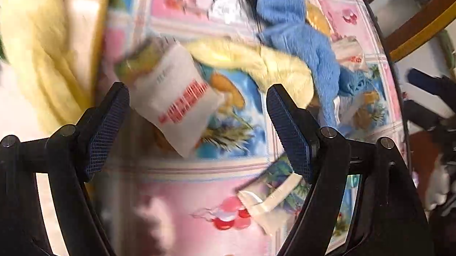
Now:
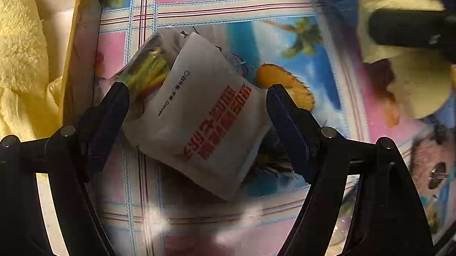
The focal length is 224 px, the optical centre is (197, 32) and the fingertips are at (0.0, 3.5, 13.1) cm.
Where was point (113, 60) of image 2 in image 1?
[114, 47]
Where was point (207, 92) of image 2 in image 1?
[181, 81]
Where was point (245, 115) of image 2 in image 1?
[202, 101]
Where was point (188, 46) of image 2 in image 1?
[174, 50]
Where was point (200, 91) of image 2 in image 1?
[177, 80]
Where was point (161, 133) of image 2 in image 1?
[150, 101]
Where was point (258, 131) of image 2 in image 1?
[209, 112]
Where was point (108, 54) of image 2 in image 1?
[110, 42]
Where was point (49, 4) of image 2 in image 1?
out of view
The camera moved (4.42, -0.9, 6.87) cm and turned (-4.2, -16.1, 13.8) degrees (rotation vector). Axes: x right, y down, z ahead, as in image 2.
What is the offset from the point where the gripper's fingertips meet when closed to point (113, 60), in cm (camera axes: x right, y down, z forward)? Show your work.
In image 1: (114, 47)
Lens distortion: small
With the camera's turn undone = (114, 47) rotated by (4.2, 16.1, -13.8) degrees = (184, 41)
Disparity in x = 184 - 113 = 71 px
Pixels from centre = 184 - 197 = -13 px
Depth = (focal length * move right - pixels from centre * move ahead) / disparity = (224 * 4.42 - (-13) * 6.87) / 71 = (990.08 - (-89.31)) / 71 = 1079.39 / 71 = 15.2 cm
Right of the camera ~ -6.0 cm
Down from the camera ~ 2.0 cm
From the fingertips = (right, down, depth) - fingertips = (-6.0, 2.0, 15.2) - (0.0, 3.5, 13.1) = (-6.0, -1.5, 2.1) cm
Between the fingers? no
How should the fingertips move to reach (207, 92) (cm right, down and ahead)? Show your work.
In image 1: (181, 81)
Lens distortion: small
With the camera's turn undone = (181, 81) rotated by (4.2, 16.1, -13.8) degrees = (254, 60)
Disparity in x = 254 - 207 = 47 px
Pixels from centre = 254 - 197 = 57 px
Depth = (focal length * move right - pixels from centre * move ahead) / disparity = (224 * 4.42 - 57 * 6.87) / 47 = (990.08 - 391.59) / 47 = 598.49 / 47 = 12.7 cm
Right of the camera = (x - centre x) * depth / focal length = (207 - 197) * 12.7 / 224 = 0.6 cm
Down from the camera = (y - centre y) * depth / focal length = (92 - 32) * 12.7 / 224 = 3.4 cm
From the fingertips = (right, down, depth) - fingertips = (0.6, 3.4, 12.7) - (0.0, 3.5, 13.1) = (0.6, -0.1, -0.4) cm
Between the fingers? yes
